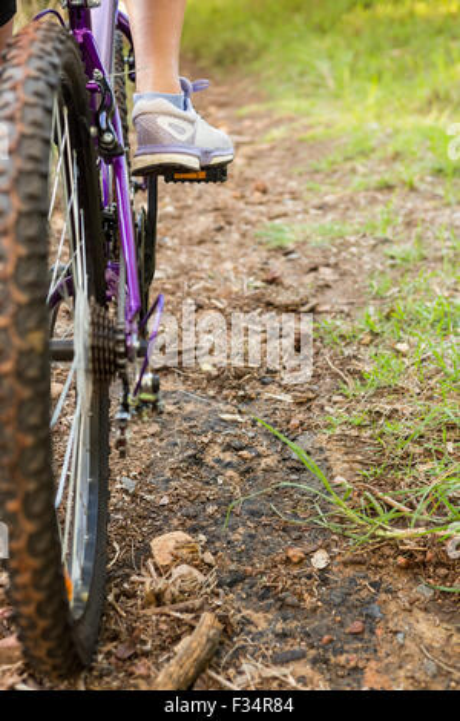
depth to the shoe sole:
155 centimeters
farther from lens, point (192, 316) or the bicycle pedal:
point (192, 316)
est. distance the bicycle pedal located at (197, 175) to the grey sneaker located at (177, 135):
9 centimeters
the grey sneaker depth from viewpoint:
155 centimeters
